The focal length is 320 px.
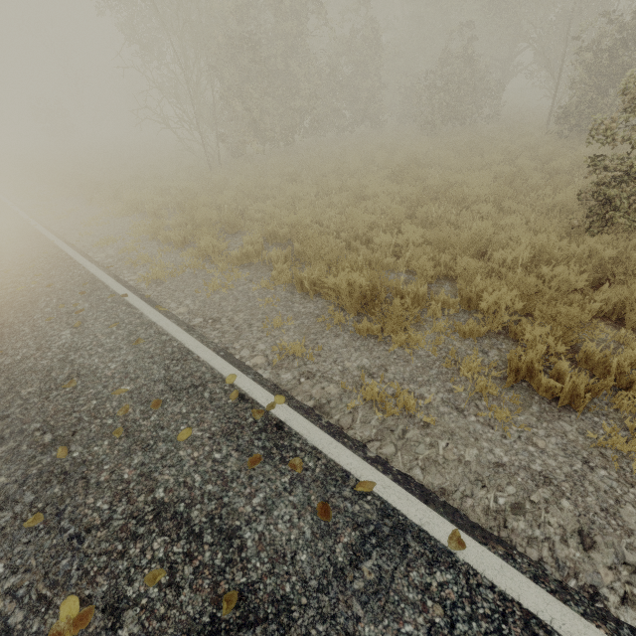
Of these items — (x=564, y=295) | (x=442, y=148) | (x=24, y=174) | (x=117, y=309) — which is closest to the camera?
(x=564, y=295)

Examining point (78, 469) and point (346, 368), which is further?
point (346, 368)

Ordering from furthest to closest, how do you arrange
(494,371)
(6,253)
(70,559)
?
(6,253) > (494,371) > (70,559)

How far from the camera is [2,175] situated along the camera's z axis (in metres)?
20.5

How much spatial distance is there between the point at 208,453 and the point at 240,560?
0.93m

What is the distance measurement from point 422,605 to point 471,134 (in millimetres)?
17824

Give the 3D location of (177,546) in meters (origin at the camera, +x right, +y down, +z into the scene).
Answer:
(-0.99, 1.60, 2.23)

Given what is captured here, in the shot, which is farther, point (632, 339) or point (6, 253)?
point (6, 253)

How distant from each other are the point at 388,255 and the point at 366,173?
6.63 m

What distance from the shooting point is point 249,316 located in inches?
194

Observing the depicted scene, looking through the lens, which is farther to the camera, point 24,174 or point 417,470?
point 24,174

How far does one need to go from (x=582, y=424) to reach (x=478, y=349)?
4.00ft

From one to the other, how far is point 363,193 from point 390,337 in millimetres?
6678

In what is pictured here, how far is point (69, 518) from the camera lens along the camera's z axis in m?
2.44

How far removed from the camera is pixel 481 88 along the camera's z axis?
1762 cm

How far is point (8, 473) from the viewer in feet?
9.13

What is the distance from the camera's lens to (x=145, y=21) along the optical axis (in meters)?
17.4

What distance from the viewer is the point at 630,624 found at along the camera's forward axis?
1.87 metres

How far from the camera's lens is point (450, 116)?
16812mm

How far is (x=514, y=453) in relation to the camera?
2.79 m

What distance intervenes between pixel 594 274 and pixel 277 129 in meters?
14.6

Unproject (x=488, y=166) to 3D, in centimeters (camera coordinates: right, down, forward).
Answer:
(561, -499, 1046)

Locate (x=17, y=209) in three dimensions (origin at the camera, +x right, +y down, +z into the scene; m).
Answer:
(-11.25, -4.07, 11.90)
